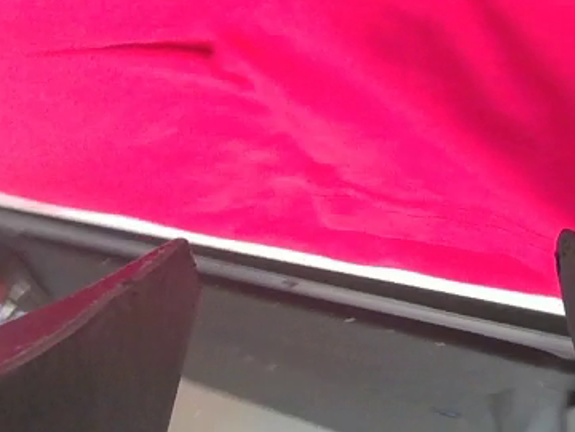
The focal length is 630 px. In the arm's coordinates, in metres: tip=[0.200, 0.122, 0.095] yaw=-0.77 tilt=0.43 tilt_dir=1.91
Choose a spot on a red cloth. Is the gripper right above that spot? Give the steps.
Red cloth: pixel (430, 26)
Spot straight below the gripper: (476, 67)
Offset right in the picture ~ -0.018 m
Offset up in the picture ~ 0.011 m
Picture right, in the arm's axes = (cos(yaw), sin(yaw)) = (cos(-0.77), sin(-0.77)) = (0.718, -0.696)
Picture up, in the arm's axes = (-sin(yaw), cos(yaw)) = (0.696, 0.718)
Move = offset right * picture right + offset up * picture up = -0.018 * (0.718, -0.696) + 0.011 * (0.696, 0.718) = (-0.005, 0.020) m
Target = tip + move = (0.200, 0.122) + (-0.005, 0.020) = (0.195, 0.142) m
Length of the move = sqrt((-0.005)**2 + 0.020**2) = 0.021 m
Lined up (within 0.02 m)? 0.021 >= 0.02, so no
